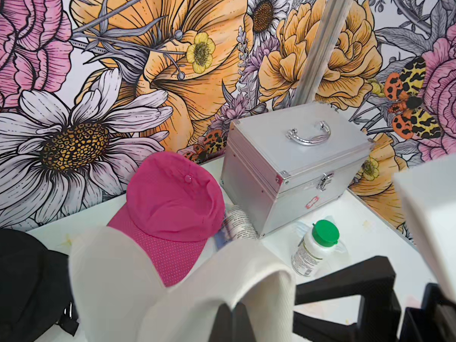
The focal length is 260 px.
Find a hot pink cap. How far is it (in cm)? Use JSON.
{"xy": [170, 215], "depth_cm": 45.2}
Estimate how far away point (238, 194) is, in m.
0.521
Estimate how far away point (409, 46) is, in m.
0.513
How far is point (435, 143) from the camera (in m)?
0.525
